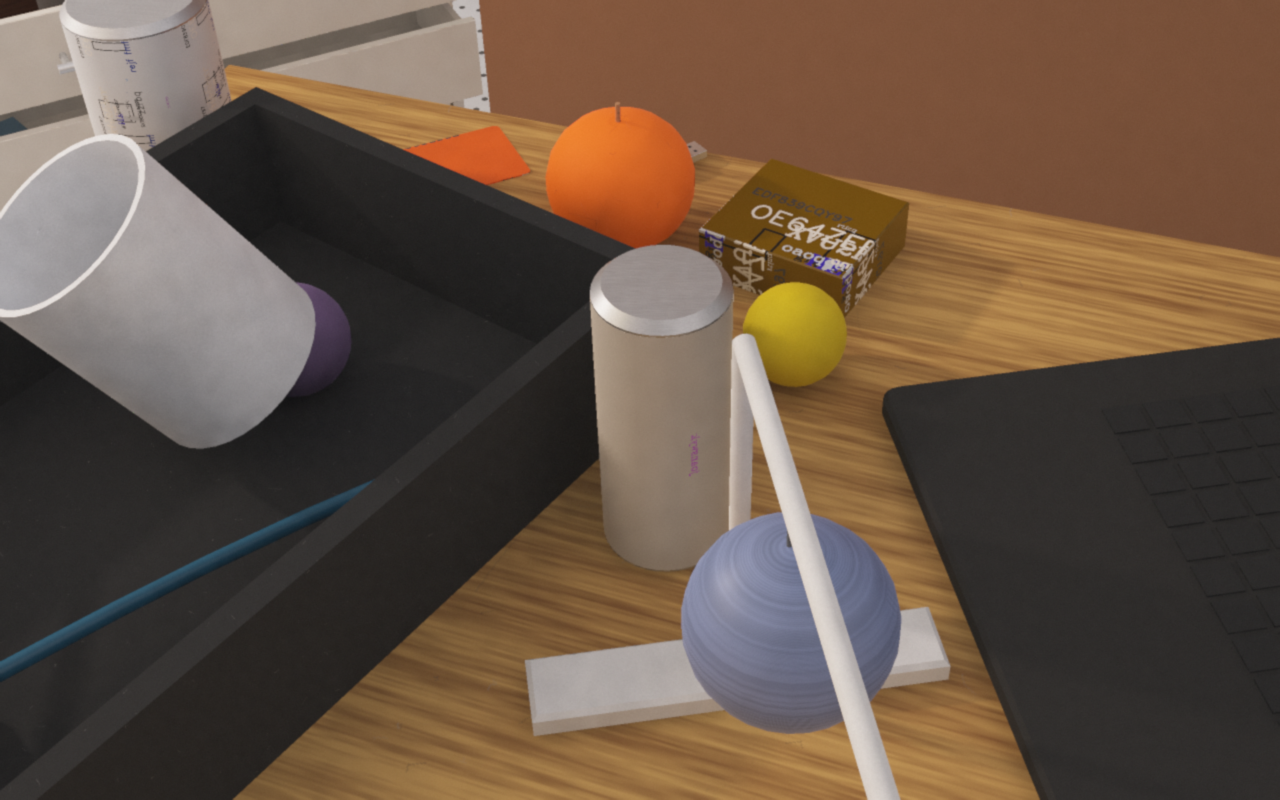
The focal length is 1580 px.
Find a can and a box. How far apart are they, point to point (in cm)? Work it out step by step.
Can: pixel (145, 65), depth ≈ 79.6 cm
Box: pixel (805, 233), depth ≈ 78.0 cm
Gap in the image plane ≈ 34.1 cm
Depth gap = 79.6 - 78.0 = 1.6 cm
Total distance = √(gap in the image plane² + depth gap²) = √(34.1² + 1.6²) = 34.1 cm
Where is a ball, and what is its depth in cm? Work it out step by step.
Pixel: (797, 333)
Edge pixels: (773, 287), (821, 377)
Size in the image = √((821 - 773)² + (377 - 287)²) = 102 px
Real size ≈ 4.6 cm
Distance from the camera = focal length · real size / size in the image = 1580 · 4.6 / 102 = 71.3 cm
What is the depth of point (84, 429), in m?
0.726
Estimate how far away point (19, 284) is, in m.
0.649
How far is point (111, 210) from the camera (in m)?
0.671
